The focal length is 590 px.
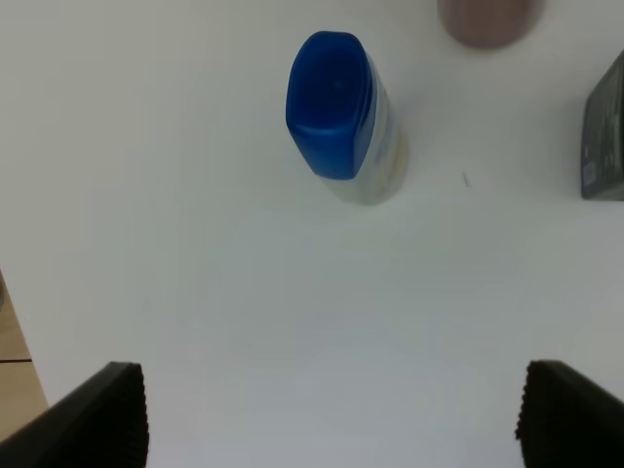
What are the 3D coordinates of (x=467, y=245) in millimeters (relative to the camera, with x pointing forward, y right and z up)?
(382, 101, -9)

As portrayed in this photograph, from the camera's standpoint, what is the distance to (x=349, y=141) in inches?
9.25

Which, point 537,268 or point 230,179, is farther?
point 230,179

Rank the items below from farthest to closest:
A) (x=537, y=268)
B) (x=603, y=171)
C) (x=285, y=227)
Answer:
1. (x=285, y=227)
2. (x=537, y=268)
3. (x=603, y=171)

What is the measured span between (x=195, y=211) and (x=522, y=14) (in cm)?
25.4

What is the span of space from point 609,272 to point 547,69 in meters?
0.131

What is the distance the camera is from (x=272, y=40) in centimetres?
41.8

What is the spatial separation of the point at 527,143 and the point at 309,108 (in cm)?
19.7

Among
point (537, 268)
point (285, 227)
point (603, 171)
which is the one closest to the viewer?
point (603, 171)

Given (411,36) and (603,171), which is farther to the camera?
(411,36)

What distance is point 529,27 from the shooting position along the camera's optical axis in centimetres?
37.7

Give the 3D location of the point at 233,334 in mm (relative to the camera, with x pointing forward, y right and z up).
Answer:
(418, -54, -73)

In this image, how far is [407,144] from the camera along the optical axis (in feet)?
1.290

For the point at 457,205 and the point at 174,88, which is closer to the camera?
the point at 457,205

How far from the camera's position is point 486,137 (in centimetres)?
38.1

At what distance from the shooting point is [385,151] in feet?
0.960

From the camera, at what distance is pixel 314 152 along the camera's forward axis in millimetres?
245

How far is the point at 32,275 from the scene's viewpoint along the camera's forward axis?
458 millimetres

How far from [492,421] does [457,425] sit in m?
0.022

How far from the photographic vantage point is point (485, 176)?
0.380 meters

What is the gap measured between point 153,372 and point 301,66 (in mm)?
281

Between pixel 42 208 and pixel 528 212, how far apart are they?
0.352 metres

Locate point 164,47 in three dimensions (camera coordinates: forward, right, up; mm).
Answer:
(438, -107, 135)
